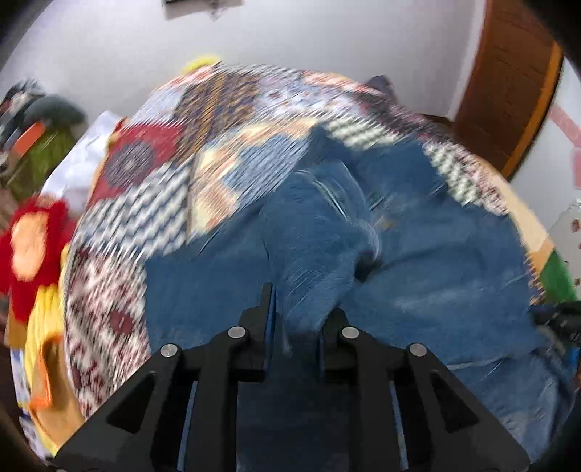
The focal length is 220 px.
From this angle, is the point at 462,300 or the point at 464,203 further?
the point at 464,203

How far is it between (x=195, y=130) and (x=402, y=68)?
1669mm

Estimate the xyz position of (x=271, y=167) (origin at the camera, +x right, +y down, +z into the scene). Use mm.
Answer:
(-24, -78, 258)

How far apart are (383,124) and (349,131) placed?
11.0 cm

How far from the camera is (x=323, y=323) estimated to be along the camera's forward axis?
0.287 feet

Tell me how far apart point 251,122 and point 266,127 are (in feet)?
0.121

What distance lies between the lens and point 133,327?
19.5 cm

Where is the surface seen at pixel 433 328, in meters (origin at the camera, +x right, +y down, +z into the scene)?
(0.130, 0.087, 0.161)

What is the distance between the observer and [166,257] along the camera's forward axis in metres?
0.220

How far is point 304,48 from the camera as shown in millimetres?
997

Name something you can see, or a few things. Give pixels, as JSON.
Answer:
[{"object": "wooden door", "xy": [508, 80]}, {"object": "jacket", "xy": [326, 247]}]

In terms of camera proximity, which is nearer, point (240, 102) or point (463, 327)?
point (463, 327)

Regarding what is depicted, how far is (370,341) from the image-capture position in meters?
0.070

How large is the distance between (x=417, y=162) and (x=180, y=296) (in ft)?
1.013

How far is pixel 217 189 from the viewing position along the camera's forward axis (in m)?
0.262

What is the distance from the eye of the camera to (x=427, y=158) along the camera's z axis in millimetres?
239

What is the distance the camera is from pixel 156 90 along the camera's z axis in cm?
41.8

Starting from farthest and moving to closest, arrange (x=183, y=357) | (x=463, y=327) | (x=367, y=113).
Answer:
(x=367, y=113) → (x=463, y=327) → (x=183, y=357)
